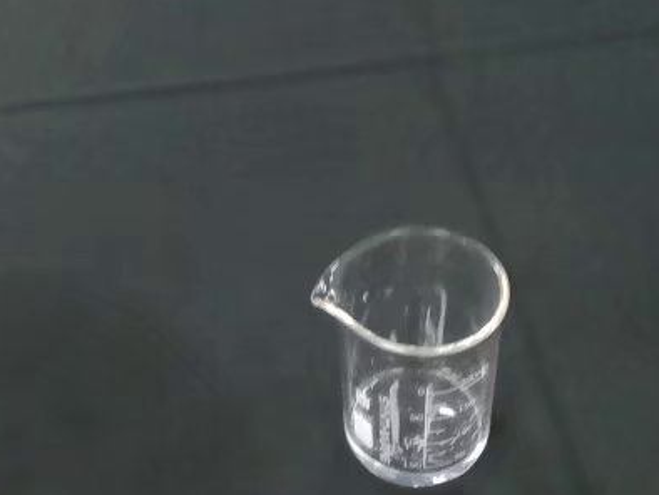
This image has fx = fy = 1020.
(1) Guess how far the spot at column 253, row 179 is from the lens. I need it in centimetres. Reply in plain English.
Solution: Roughly 59.6 centimetres.
(2) What's the depth to the spot at column 472, row 40, in centimetres? Reply in plain English.
Solution: Roughly 68.4 centimetres from the viewpoint.
(3) What is the depth value of the spot at column 556, row 25, in centimetres? Reply in plain English.
Solution: Estimated at 69.2 centimetres.
(4) Find how much deeper the spot at column 440, row 99 is than the spot at column 490, row 438 in this image. I need it in centimetres. Reply in plain English.
Solution: Depth difference is 18.1 centimetres.
(5) In this picture, how far from the camera is the spot at column 440, row 64, in centimetres? Reply in plain English.
Solution: Maybe 66.8 centimetres.
(6) camera to the spot at column 505, row 94 distance pls
I need it in centimetres. Reply in plain English.
Solution: I'd say 64.2 centimetres.
(7) Please estimate how far the spot at column 253, row 179 lies from the spot at column 505, row 94. I need it in centimetres. Reply in plain English.
Solution: About 16.8 centimetres apart.
(8) How far apart are the spot at column 490, row 438 and the spot at column 472, row 40 in real space, point to point, in centimetres? Reply in plain English.
Solution: Looks like 31.5 centimetres.
